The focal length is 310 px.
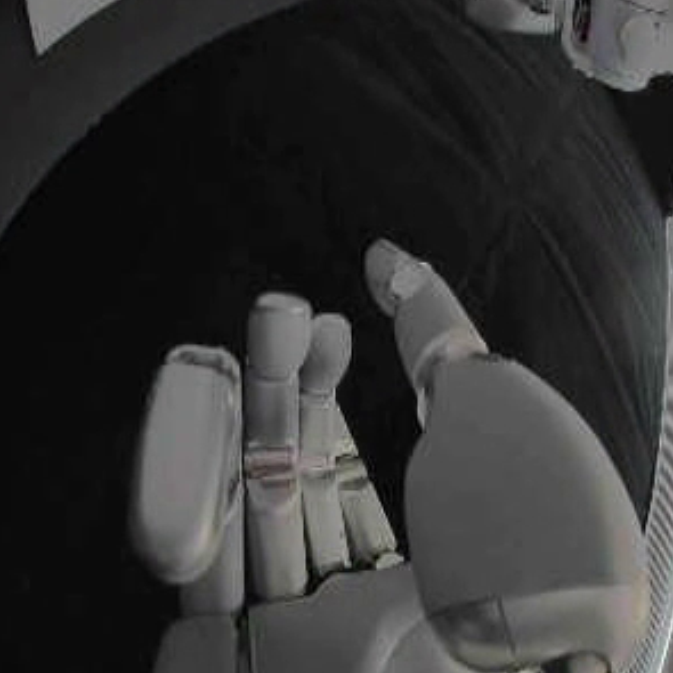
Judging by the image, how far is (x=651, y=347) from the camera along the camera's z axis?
1127 mm

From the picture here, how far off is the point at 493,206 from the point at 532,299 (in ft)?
0.902

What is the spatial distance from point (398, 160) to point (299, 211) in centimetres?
30.3

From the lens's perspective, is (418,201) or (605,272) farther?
(605,272)

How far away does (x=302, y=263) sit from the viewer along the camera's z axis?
0.679m

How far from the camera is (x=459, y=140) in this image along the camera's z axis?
865mm

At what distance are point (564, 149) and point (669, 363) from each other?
4.331 ft

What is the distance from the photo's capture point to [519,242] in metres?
0.879

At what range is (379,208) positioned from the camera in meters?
0.754

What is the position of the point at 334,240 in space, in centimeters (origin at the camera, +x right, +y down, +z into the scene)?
(-0.9, -17.6, 71.0)

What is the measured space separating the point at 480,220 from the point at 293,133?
22.05 inches

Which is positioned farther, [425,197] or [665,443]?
[665,443]

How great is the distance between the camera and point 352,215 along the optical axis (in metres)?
0.731

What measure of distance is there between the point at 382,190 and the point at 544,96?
1.064 metres

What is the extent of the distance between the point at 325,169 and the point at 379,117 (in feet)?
0.748

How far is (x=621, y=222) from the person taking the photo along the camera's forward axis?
1.172m

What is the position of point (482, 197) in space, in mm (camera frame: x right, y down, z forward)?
(434, -360, 859)

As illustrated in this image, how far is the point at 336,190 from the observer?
728 millimetres

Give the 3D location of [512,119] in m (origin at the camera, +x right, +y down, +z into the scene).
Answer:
(0.630, -0.700, 0.968)

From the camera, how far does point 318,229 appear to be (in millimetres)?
702
